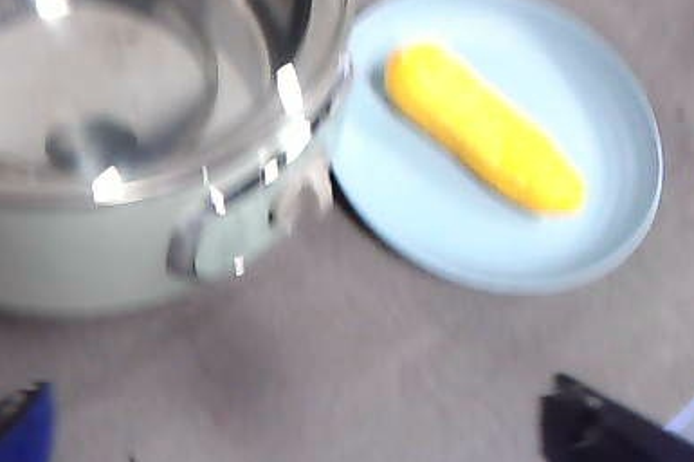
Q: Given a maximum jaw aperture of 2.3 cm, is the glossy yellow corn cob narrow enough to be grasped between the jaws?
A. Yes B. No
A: B. No
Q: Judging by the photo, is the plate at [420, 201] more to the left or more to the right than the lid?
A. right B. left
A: A. right
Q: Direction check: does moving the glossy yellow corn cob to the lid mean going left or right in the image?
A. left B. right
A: A. left
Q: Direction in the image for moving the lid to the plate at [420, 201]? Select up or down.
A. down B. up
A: A. down
